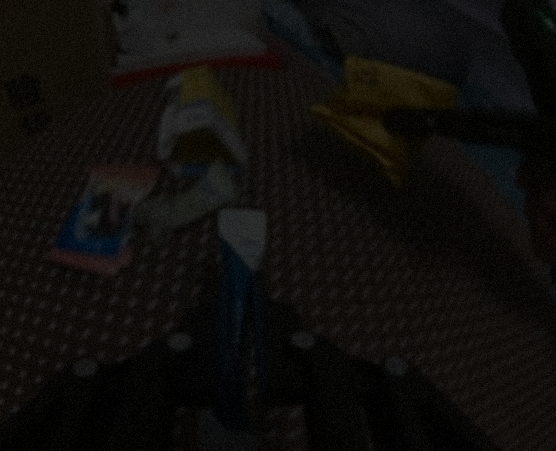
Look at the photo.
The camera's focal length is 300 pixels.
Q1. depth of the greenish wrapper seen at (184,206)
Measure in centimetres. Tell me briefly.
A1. 19.4 cm or so.

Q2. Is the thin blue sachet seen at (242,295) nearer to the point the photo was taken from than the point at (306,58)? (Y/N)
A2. Y

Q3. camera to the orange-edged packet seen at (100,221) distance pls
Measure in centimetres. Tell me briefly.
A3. 16.6 cm, roughly.

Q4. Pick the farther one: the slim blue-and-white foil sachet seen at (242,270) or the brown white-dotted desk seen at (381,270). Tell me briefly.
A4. The brown white-dotted desk, by depth.

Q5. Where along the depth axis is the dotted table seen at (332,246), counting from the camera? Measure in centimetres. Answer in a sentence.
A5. That's 20.8 cm.

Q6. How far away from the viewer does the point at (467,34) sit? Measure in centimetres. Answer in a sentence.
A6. The depth is 111.4 cm.

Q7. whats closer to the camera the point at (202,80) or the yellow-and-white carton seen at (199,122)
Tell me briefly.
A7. The yellow-and-white carton seen at (199,122), I think.

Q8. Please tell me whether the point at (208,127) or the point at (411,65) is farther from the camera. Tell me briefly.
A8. The point at (411,65), I'd say.

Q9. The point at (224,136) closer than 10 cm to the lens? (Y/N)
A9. N

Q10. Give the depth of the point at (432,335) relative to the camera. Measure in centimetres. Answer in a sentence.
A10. That's 17.9 cm.

